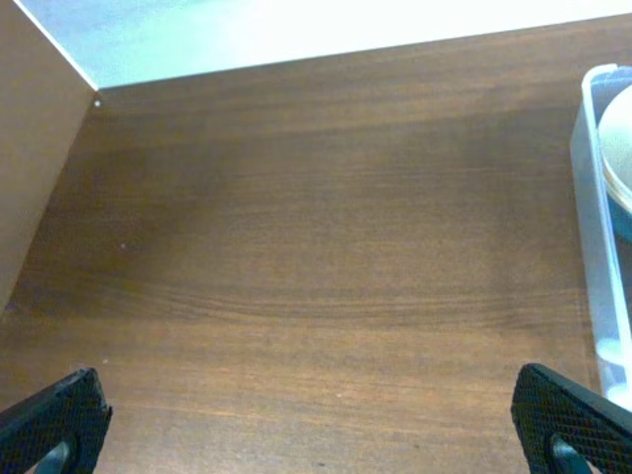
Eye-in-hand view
Measured in 3D, the distance from the surface at 187,157 to the surface at 572,370 is 546 millimetres.
The surface at 123,206 appears at a camera distance of 621 millimetres.
The surface at 187,157 has a depth from the camera of 633 millimetres.
